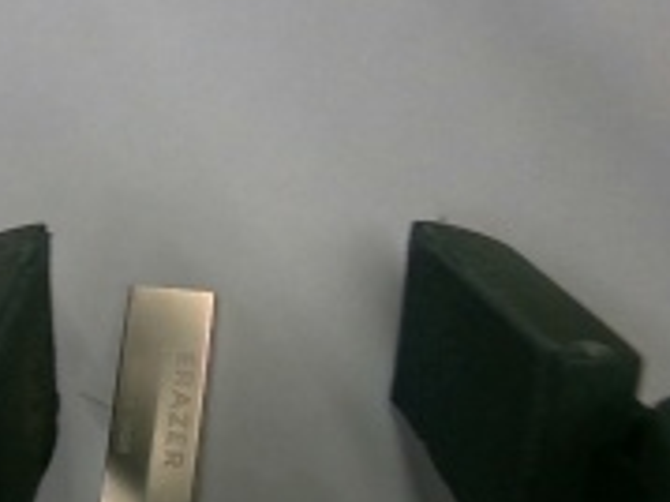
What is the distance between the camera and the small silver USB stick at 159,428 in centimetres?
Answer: 10.6 centimetres
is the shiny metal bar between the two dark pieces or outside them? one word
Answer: between
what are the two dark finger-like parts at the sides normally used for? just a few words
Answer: gripping and picking things up
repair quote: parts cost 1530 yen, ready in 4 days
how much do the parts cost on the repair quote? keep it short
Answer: 1530 yen
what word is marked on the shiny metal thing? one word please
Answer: erazer
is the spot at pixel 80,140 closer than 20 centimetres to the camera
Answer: yep
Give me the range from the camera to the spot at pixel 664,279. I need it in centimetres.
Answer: 11.5 centimetres
